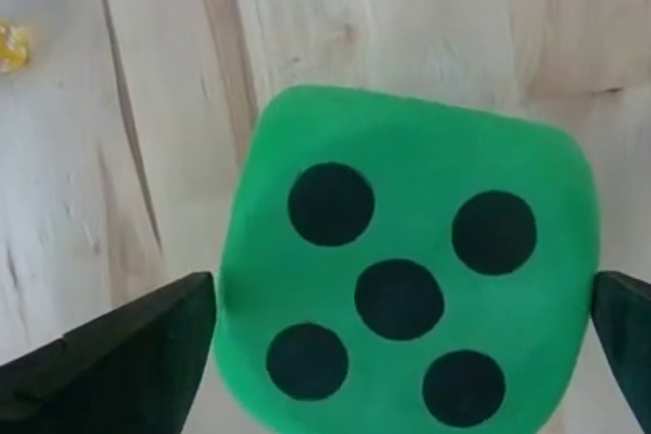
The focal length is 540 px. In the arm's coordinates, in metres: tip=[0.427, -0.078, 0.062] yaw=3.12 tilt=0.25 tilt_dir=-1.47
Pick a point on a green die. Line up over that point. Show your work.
Green die: at (404, 284)
Going straight down, the gripper lands at: (408, 290)
Error right in the picture ≈ -0.001 m
Error up in the picture ≈ 0.002 m
Picture right, in the arm's axes = (cos(yaw), sin(yaw)) = (cos(3.12), sin(3.12)) = (-1.000, 0.022)
Picture up, in the arm's axes = (-sin(yaw), cos(yaw)) = (-0.022, -1.000)
Move = error right · picture right + error up · picture up = -0.001 · (-1.000, 0.022) + 0.002 · (-0.022, -1.000) = (0.001, -0.002) m
Goal = tip + move = (0.427, -0.078) + (0.001, -0.002) = (0.428, -0.080) m
Length of the move = √(0.001² + (-0.002)²) = 0.002 m
Already lined up (within 0.02 m)? 0.002 < 0.02, so yes
